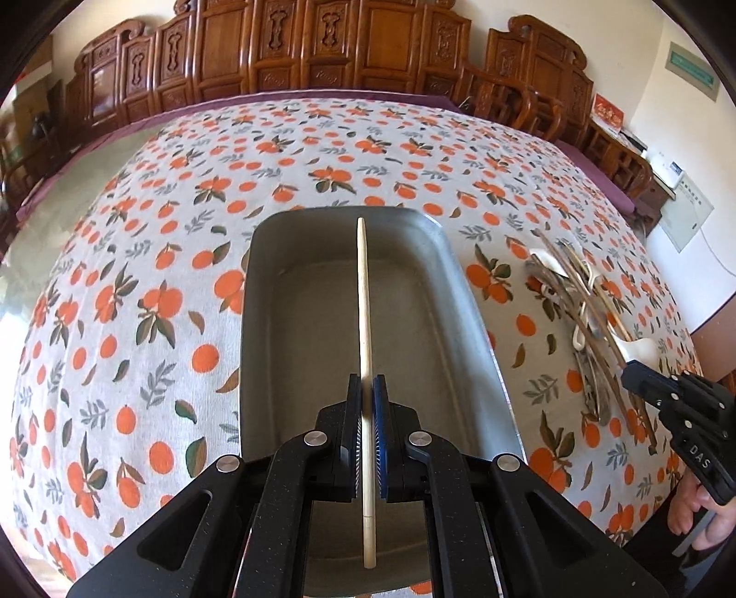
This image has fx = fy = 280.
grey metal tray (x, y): (463, 294)
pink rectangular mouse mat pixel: Not in view
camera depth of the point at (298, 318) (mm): 189
